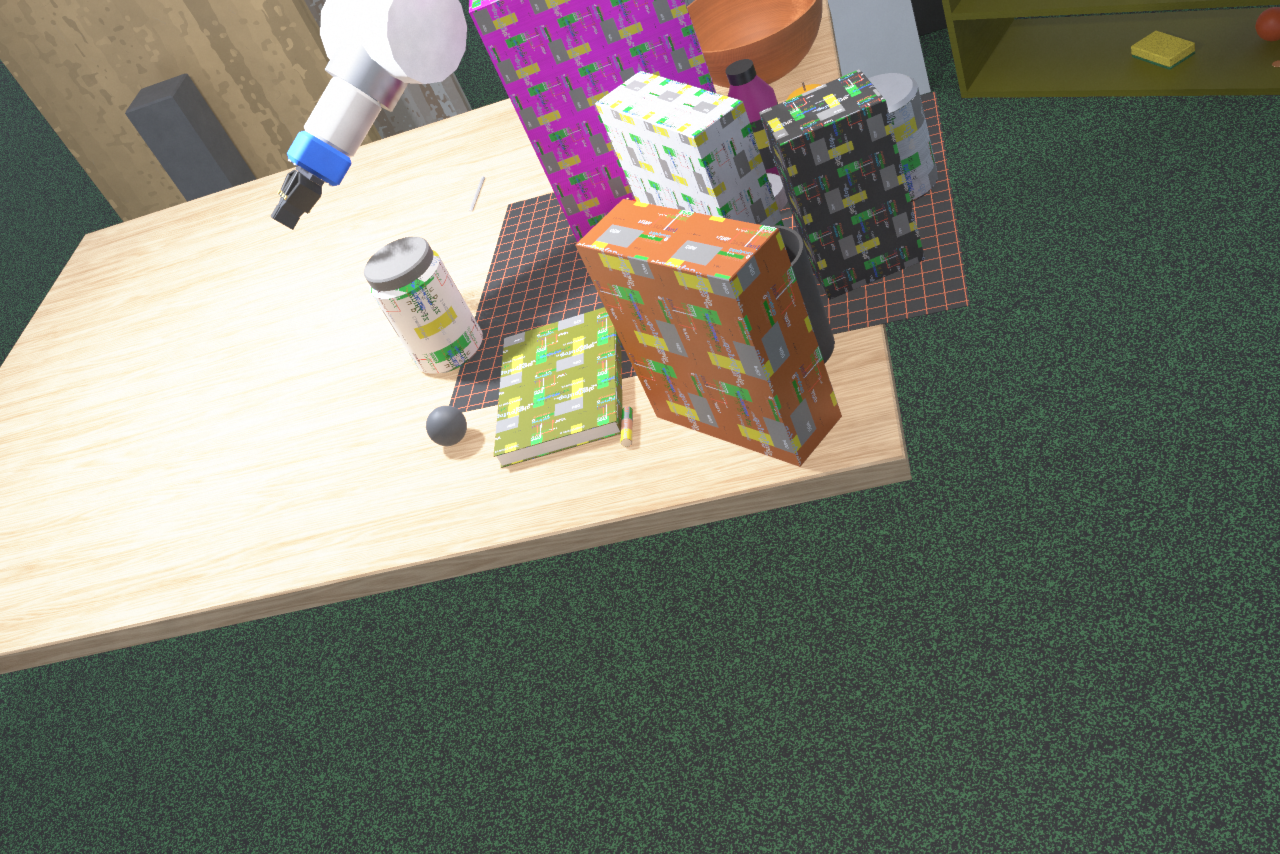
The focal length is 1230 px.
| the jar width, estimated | 7.6cm |
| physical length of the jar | 14.4cm |
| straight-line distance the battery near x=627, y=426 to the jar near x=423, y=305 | 26.7cm |
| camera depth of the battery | 111.8cm |
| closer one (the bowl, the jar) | the jar |
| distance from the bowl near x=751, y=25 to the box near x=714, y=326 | 75.9cm |
